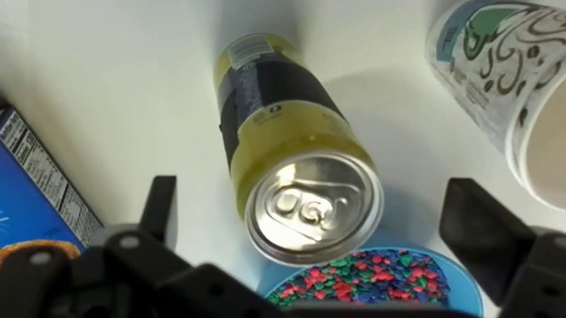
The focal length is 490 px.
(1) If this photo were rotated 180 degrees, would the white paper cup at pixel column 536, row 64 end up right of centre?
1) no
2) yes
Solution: 1)
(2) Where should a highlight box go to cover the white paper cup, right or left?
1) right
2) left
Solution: 1)
